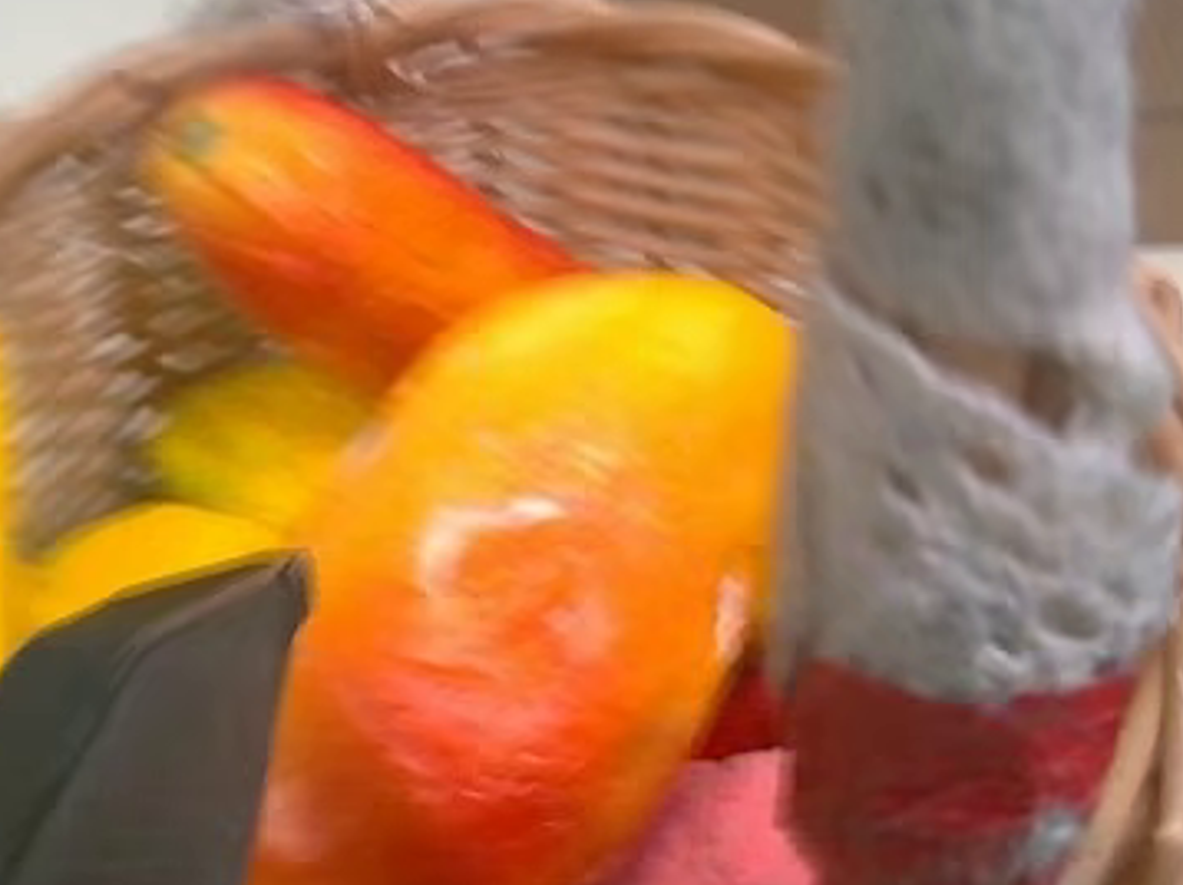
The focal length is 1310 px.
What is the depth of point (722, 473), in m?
0.17
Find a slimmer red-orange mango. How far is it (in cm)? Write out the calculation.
Location: (332, 232)
Opposite edges: (279, 337), (409, 146)
Size in pixels = sqrt((409 - 279)^2 + (337 - 146)^2) = 231 px
True size ≈ 3.9 cm
Distance from the camera = focal length * true size / size in pixels = 1310 * 3.9 / 231 = 22.1 cm
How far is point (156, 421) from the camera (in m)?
0.24
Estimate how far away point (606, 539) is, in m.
0.16
